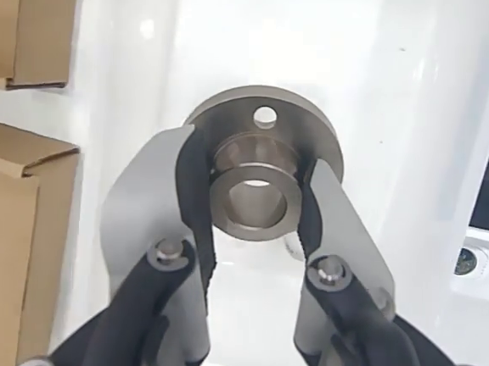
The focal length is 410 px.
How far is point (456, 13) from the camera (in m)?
0.260
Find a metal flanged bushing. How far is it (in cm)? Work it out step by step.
Position in the image: (264, 134)
Endpoints: (250, 86), (289, 232)
Apparent size = √((289 − 250)² + (232 − 86)²) = 151 px
True size ≈ 4.7 cm
Depth = focal length × true size ÷ apparent size = 410 × 4.7 ÷ 151 = 12.8 cm
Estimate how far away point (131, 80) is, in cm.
29.2
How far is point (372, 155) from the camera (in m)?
0.289
